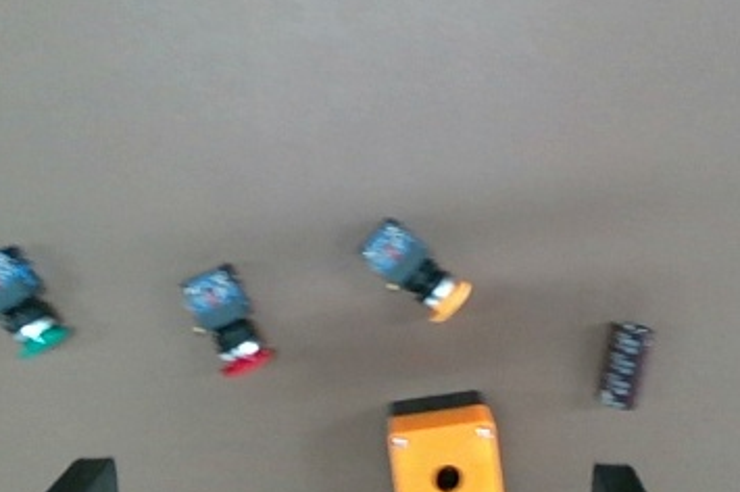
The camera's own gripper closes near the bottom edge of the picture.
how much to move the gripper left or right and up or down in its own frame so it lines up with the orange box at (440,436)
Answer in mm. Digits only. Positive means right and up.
32, -158
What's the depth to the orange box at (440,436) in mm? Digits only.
564
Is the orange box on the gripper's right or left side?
right
